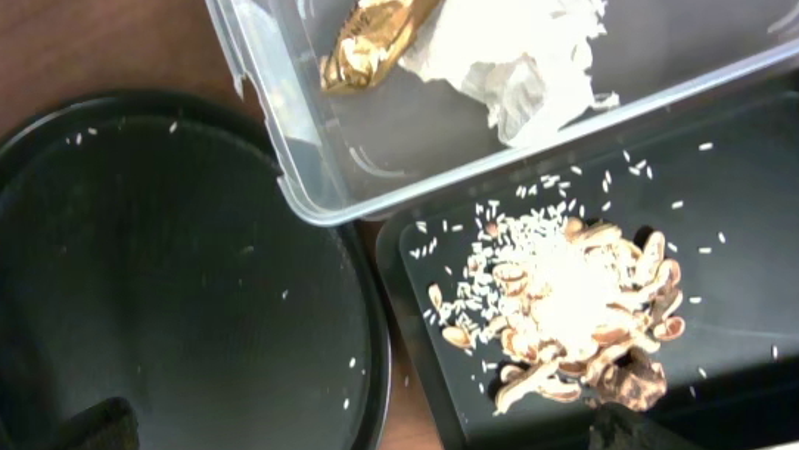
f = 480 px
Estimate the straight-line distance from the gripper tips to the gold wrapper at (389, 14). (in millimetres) From the end effector fingertips to the gold wrapper at (389, 14) it is 254 millimetres.
